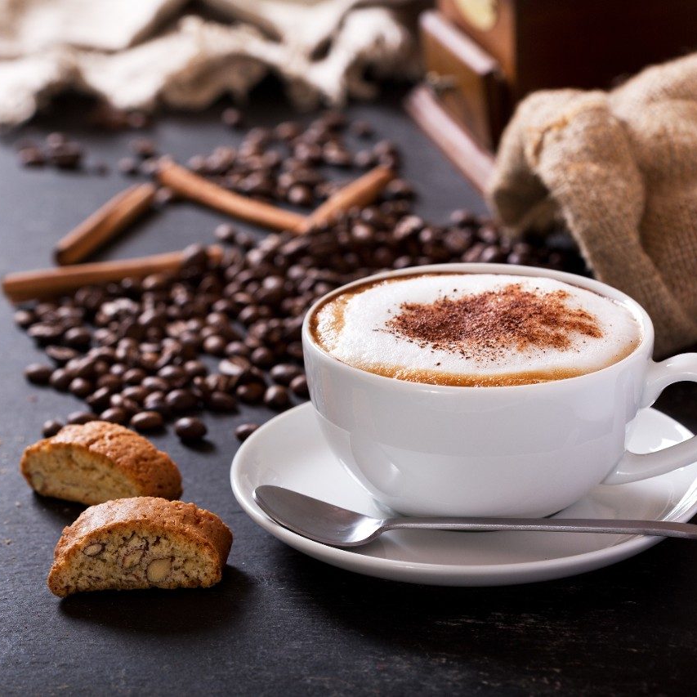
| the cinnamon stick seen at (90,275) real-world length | 9.9 cm |
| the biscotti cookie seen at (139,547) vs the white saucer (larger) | the white saucer |
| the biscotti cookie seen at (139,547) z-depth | 51.5 cm |
